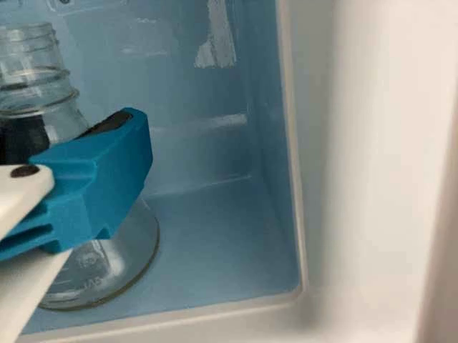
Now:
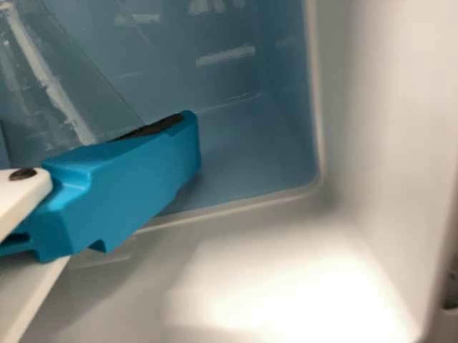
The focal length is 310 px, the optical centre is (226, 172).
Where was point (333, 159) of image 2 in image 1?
[313, 276]
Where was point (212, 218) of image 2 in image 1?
[196, 324]
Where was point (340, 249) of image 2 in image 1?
out of view
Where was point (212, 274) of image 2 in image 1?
out of view
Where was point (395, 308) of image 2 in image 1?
out of view
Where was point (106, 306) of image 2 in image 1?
out of view
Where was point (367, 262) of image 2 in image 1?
out of view
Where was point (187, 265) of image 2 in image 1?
out of view
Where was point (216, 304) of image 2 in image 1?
out of view
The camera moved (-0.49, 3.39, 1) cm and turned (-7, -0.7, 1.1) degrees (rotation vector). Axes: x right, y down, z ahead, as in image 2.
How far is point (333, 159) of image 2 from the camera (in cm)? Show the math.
Match in image 1: (313, 276)
Lens distortion: small
Without the rotation = (313, 276) rotated by (7, 0.7, -1.1) degrees = (316, 234)
Shift in y = 234 − 159 = 75 px
Pixels from centre = 234 − 172 = 62 px
Depth = (focal length × move down − pixels from centre × move ahead) / shift = (310 × 3.39 − 62 × 1) / 75 = (1050.9 − 62) / 75 = 988.9 / 75 = 13.2 cm
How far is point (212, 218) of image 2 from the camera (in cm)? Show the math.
Match in image 1: (196, 324)
Lens distortion: small
Without the rotation = (196, 324) rotated by (7, 0.7, -1.1) degrees = (204, 280)
Shift in y = 280 − 218 = 62 px
Pixels from centre = 280 − 172 = 108 px
Depth = (focal length × move down − pixels from centre × move ahead) / shift = (310 × 3.39 − 108 × 1) / 62 = (1050.9 − 108) / 62 = 942.9 / 62 = 15.2 cm
